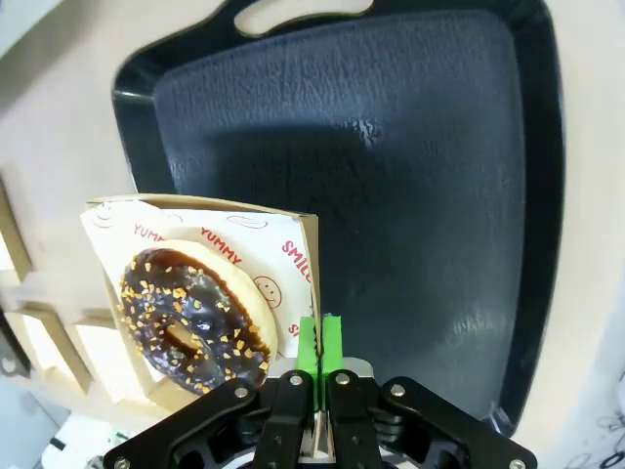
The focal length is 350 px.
Q: Work out whether point 538,256 or the box @ 283,245 is the more distant one. Reply in plain English.
A: Point 538,256 is deeper.
Q: Seen from the camera, which is farther off, the donut @ 190,327 or point 56,172? Reply in plain English.
A: That would be point 56,172.
Q: Which one is less deep in the scene, point 121,290 or point 374,335? Reply in plain English.
A: The closer one is point 121,290.
